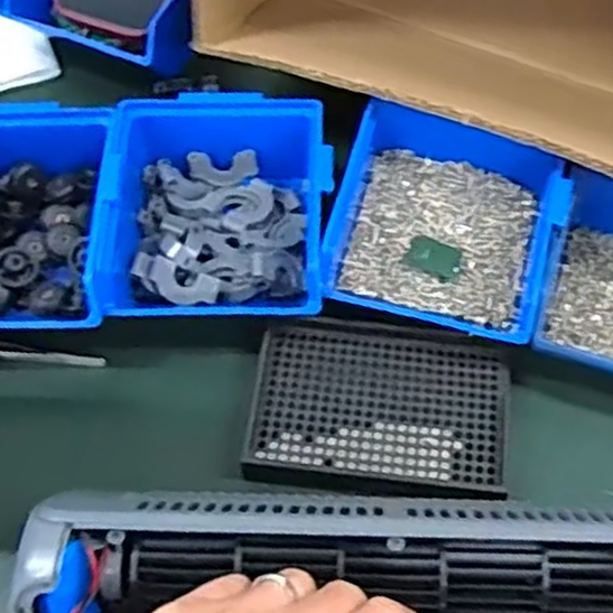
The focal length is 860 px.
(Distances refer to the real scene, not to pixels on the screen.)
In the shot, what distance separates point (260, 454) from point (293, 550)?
0.079 m

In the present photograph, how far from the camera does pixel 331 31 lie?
578 mm

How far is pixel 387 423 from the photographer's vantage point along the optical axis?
458 millimetres

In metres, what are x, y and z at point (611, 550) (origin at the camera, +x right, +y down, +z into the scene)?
(0.132, 0.106, 0.366)

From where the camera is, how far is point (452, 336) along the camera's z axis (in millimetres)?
476

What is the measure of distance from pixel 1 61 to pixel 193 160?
0.636ft

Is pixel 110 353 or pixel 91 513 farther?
pixel 110 353

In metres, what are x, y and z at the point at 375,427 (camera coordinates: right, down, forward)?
(0.037, 0.064, 0.456)

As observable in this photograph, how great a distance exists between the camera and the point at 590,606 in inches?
14.52

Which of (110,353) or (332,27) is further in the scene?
(332,27)

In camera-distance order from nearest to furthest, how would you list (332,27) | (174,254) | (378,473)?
(378,473) → (174,254) → (332,27)

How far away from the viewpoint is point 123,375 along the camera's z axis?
0.498 metres

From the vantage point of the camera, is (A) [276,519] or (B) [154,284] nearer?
(A) [276,519]

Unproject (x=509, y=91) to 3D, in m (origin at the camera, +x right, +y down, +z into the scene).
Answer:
(0.140, -0.148, 0.589)

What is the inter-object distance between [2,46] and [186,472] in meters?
0.351

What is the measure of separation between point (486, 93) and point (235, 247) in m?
0.210

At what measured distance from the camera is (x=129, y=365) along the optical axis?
1.639 ft

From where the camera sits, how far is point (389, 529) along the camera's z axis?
0.366 m

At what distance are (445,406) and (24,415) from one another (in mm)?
235

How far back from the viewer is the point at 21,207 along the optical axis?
53.0cm

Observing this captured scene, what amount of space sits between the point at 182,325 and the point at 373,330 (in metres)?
0.109

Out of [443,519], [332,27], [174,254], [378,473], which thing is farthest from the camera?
[332,27]

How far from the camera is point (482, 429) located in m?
0.451
